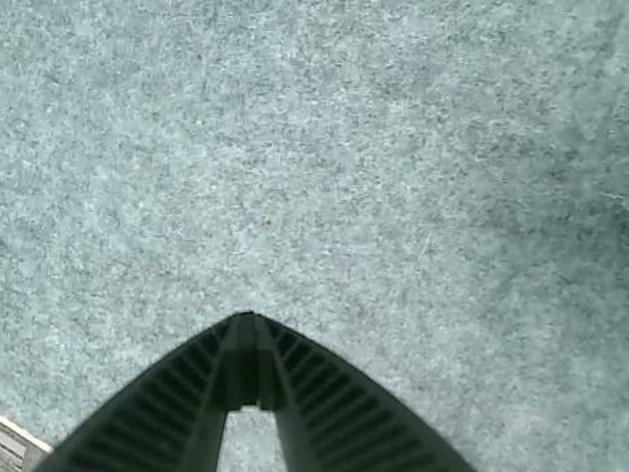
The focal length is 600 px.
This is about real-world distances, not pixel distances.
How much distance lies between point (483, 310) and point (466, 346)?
0.57 inches

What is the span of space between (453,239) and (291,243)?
6.2cm

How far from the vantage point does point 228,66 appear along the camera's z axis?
245 millimetres

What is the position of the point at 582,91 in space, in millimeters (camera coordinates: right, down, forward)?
(90, -48, 206)

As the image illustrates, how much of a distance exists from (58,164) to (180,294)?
0.278 feet

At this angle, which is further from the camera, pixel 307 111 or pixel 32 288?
pixel 32 288

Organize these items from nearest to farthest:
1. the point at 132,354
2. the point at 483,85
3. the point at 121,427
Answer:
1. the point at 121,427
2. the point at 483,85
3. the point at 132,354

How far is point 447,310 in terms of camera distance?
0.727ft

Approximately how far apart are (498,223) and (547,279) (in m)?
0.03

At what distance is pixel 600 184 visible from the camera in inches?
8.10

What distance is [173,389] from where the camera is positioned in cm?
10.6

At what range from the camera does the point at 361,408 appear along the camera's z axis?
0.331 ft

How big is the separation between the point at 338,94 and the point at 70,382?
175mm

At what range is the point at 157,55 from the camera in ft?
0.84

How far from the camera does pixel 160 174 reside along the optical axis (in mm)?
256

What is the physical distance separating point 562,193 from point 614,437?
0.269ft

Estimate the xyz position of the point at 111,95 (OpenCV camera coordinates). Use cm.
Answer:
(-8.9, -6.2, 26.2)

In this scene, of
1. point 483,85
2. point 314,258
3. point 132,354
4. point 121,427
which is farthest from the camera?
point 132,354

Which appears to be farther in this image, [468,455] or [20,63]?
[20,63]

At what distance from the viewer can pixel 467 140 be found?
0.22m

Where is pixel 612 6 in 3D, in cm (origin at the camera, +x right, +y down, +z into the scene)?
(9.8, -7.6, 20.3)

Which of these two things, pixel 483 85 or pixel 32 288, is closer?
pixel 483 85

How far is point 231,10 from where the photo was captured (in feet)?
0.80
